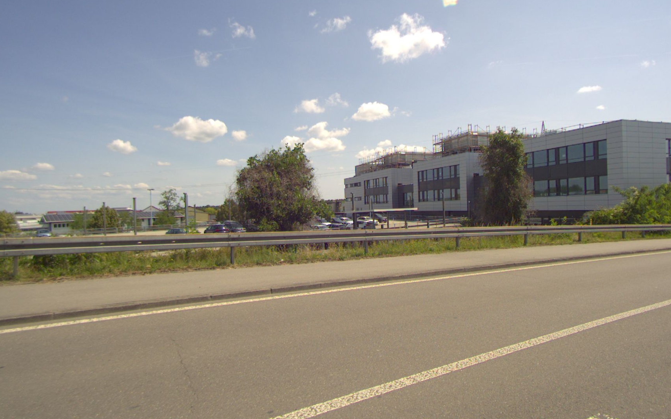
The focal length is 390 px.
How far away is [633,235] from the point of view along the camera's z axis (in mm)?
19567

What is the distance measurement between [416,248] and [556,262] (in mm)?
3769

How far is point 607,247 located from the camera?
44.3ft

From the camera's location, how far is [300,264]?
9.14m

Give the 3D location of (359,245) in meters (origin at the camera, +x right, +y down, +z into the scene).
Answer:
(0.73, 1.04, 11.70)

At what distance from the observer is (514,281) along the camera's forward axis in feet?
25.5

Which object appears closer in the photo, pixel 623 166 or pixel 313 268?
pixel 313 268

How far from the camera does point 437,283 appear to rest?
746 cm

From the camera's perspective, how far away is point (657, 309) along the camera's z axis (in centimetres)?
578

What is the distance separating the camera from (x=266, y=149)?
13820 millimetres

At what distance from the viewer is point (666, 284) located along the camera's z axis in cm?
765

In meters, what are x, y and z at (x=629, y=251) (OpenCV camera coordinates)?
(9.91, 1.38, 13.19)

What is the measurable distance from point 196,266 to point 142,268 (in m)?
1.07

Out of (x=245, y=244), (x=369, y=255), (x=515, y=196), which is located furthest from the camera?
(x=515, y=196)

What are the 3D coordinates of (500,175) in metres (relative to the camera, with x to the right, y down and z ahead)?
(8.17, -1.61, 19.26)

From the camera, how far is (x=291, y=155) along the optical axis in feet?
45.5

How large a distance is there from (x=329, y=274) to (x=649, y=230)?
74.3ft

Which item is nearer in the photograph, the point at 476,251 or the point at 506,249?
the point at 476,251

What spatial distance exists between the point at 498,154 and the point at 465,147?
6316 centimetres

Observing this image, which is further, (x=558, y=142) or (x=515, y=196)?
(x=558, y=142)

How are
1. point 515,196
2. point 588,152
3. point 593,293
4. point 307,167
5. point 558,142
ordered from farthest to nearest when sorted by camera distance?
point 558,142
point 588,152
point 515,196
point 307,167
point 593,293

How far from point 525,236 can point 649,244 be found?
4.36m

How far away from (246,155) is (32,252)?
7.47 metres
